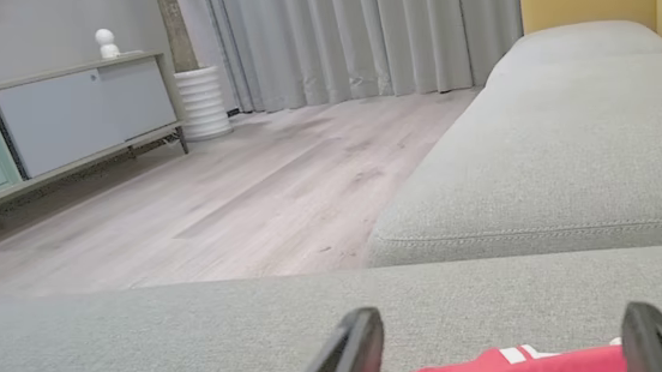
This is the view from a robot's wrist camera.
Operator: So how far away from us is point column 304, row 345 in this picture (feet)? Just the number.
Robot: 1.2
Operator: How far is point column 175, row 85 from where the picture was taken (feet)? Just the number.
Robot: 11.0
Operator: is point column 318, row 120 further away than 7.8 ft from cam
Robot: yes
Operator: Point column 230, row 178 is how far from the camera (feet)? Just the number.
Robot: 8.6
Operator: Seen from the camera, which is farther off, point column 475, row 187 or point column 584, row 97?
Robot: point column 584, row 97
